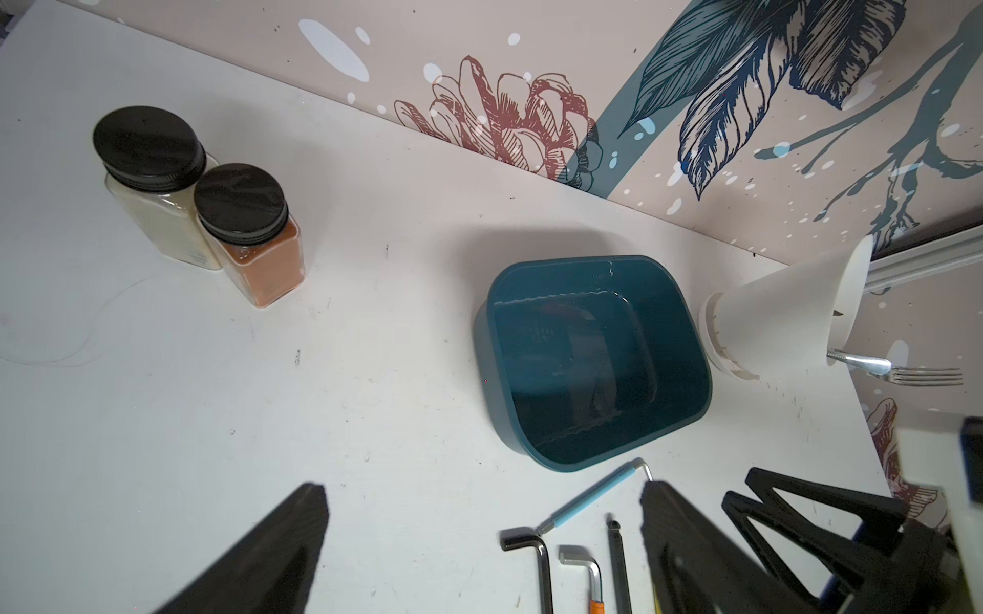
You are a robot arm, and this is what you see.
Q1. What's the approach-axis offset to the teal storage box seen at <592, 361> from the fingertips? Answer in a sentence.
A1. Along the gripper's pointing direction, the teal storage box lies ahead of the fingertips by 9.9 inches.

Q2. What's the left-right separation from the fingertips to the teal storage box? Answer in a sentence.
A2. Compared with the fingertips, the teal storage box sits off to the side by 4.7 inches to the right.

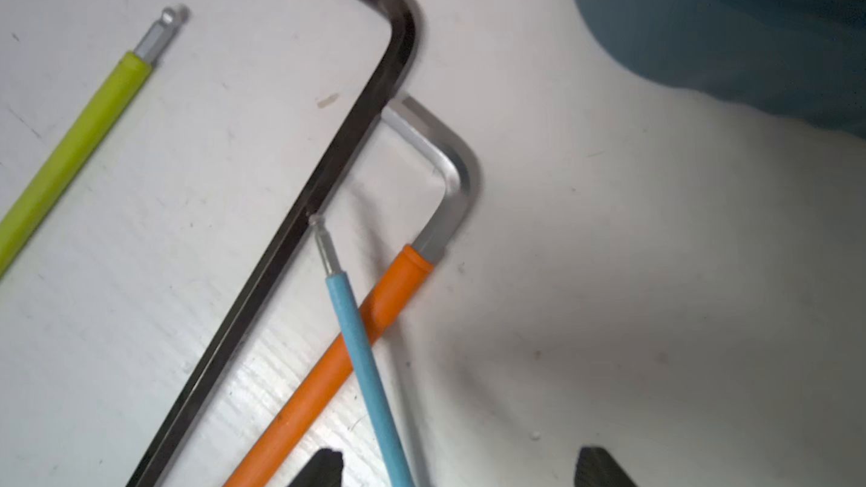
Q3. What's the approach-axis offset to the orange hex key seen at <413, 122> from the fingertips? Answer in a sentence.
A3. Along the gripper's pointing direction, the orange hex key seen at <413, 122> lies ahead of the fingertips by 2.8 inches.

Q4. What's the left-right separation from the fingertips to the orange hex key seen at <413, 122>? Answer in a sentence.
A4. Compared with the fingertips, the orange hex key seen at <413, 122> sits off to the side by 0.6 inches to the left.

